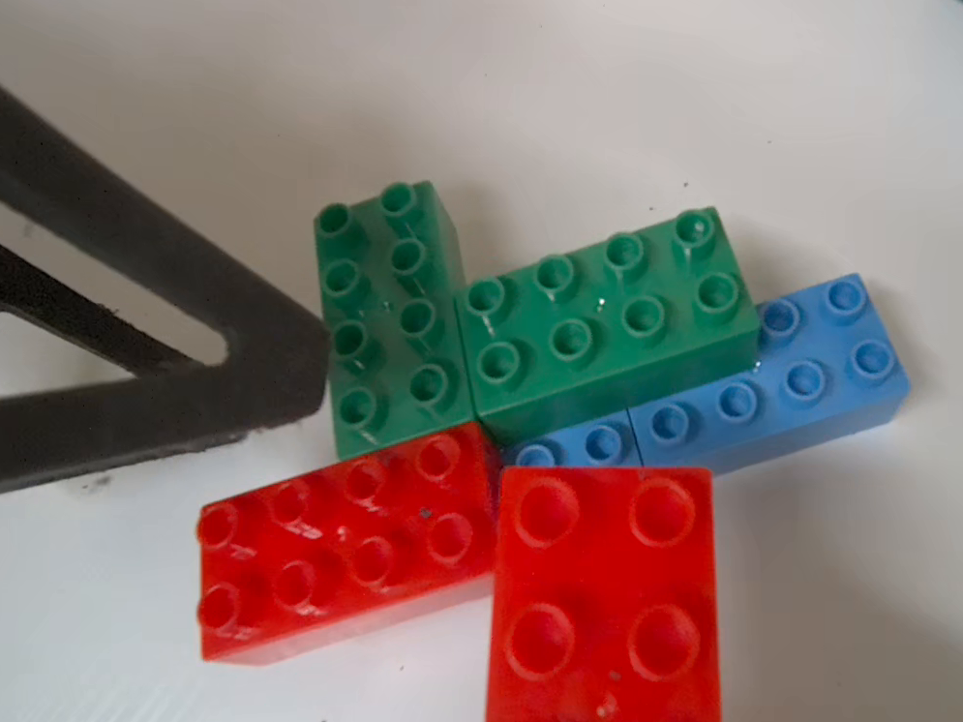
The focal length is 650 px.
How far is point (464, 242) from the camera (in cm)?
19.9
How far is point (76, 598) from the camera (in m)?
0.18
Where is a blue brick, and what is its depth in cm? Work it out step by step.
Pixel: (824, 387)
Edge pixels: (632, 424), (890, 341)
Apparent size = √((890 - 632)² + (424 - 341)²) = 271 px
True size ≈ 6.2 cm
Depth = focal length × true size / apparent size = 650 × 6.2 / 271 = 14.9 cm
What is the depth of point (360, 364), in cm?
15.0
